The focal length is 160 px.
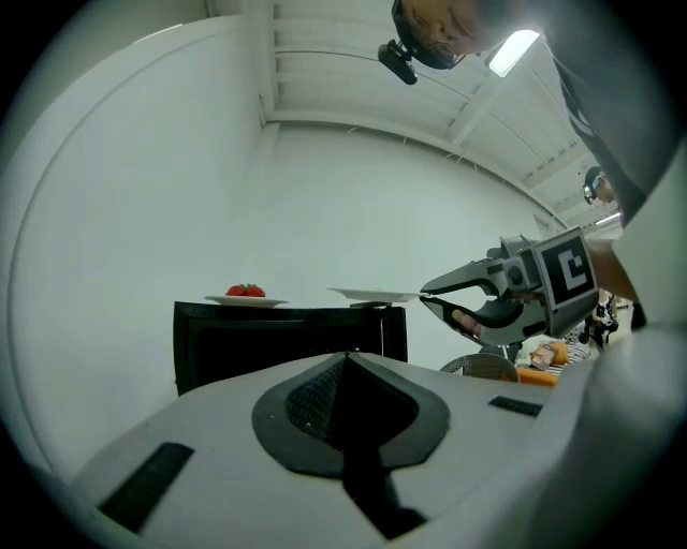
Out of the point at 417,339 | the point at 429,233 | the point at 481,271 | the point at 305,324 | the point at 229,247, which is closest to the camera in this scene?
the point at 481,271

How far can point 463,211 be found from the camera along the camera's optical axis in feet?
4.425

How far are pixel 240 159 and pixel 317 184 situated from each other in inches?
23.25

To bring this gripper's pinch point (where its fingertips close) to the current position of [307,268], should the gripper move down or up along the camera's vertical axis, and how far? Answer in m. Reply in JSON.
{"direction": "up", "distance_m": 0.083}

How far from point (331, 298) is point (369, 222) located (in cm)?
60.6

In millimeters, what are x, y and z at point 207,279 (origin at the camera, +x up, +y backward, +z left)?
(-30, -674, 690)

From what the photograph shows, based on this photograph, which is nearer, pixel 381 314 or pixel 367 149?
pixel 381 314

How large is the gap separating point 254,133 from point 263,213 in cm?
79.0

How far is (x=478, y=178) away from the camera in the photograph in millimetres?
1541

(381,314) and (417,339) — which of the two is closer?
(381,314)

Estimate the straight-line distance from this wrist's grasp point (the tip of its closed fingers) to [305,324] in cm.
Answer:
17.5

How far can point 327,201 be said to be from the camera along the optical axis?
1110 mm

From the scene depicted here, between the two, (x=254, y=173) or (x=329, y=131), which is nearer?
(x=254, y=173)

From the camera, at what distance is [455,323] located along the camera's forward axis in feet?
0.504

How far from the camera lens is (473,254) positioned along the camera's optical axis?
127.3 cm

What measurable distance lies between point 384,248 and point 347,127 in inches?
51.93

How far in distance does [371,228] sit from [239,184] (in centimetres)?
99.1

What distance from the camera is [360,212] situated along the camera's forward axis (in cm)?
113.7

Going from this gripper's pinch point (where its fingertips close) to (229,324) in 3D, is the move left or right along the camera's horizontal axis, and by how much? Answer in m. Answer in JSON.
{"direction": "left", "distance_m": 0.172}

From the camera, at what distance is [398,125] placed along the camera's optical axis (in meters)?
1.217

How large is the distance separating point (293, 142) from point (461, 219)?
1699 millimetres

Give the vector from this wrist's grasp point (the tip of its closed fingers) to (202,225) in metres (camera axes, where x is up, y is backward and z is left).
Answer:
(0.284, -0.509, 0.697)

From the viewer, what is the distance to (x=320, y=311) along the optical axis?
0.934 feet

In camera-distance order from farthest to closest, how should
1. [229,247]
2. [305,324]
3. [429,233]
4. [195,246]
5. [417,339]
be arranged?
1. [429,233]
2. [417,339]
3. [229,247]
4. [195,246]
5. [305,324]

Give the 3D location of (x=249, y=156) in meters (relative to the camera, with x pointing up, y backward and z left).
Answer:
(0.923, -1.001, 0.748)

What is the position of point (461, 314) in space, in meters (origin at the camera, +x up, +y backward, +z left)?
(-0.043, -0.145, -0.121)

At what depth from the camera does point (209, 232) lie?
0.683 meters
